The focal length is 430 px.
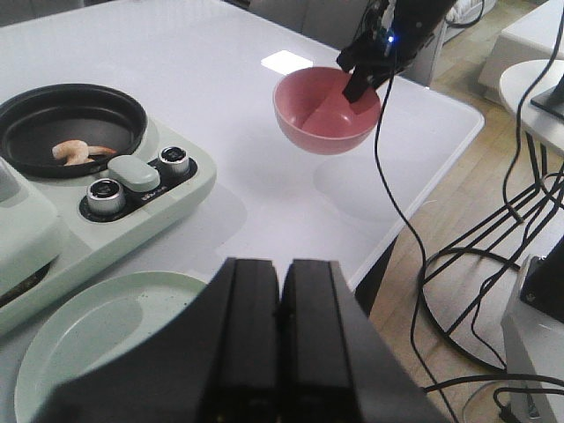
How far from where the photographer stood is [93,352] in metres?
0.38

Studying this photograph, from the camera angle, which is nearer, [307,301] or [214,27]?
[307,301]

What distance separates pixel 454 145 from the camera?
27.75 inches

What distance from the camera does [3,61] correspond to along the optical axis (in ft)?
2.34

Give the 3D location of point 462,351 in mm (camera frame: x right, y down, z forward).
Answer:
(528, 469, 1282)

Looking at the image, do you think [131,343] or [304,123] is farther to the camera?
[304,123]

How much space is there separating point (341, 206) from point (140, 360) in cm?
50.3

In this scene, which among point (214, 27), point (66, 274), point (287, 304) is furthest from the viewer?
point (214, 27)

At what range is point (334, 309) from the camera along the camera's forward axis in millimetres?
89

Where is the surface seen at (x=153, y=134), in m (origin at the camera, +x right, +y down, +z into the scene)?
(-0.157, -0.070, 0.527)

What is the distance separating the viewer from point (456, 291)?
1474 mm

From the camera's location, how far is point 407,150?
2.225 feet

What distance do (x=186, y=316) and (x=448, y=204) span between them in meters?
1.84

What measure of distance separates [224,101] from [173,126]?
108 mm

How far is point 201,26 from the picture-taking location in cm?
92.5

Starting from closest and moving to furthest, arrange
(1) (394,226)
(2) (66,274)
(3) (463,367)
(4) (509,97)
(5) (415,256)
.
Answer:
(2) (66,274), (1) (394,226), (4) (509,97), (3) (463,367), (5) (415,256)

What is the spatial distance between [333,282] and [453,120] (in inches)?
29.18

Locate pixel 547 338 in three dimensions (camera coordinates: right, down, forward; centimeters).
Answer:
(27.7, 15.4, 45.6)

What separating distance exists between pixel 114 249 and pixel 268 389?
0.38 metres

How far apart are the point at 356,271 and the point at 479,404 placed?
96.4 cm

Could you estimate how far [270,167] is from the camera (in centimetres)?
60.1

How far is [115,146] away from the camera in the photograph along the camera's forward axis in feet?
1.67

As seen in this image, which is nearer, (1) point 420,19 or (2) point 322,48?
(1) point 420,19
